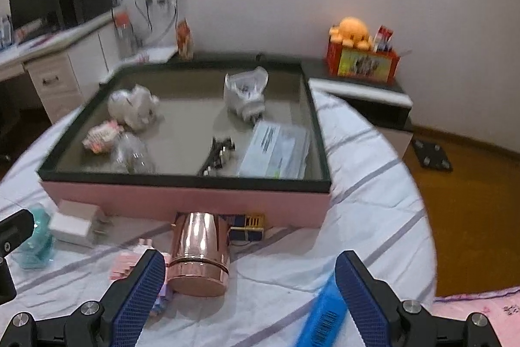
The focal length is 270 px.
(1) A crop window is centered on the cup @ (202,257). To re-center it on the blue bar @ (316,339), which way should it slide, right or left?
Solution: right
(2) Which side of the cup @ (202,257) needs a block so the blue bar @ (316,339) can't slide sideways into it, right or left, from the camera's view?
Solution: right
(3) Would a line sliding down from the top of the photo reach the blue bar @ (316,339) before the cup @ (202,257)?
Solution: no
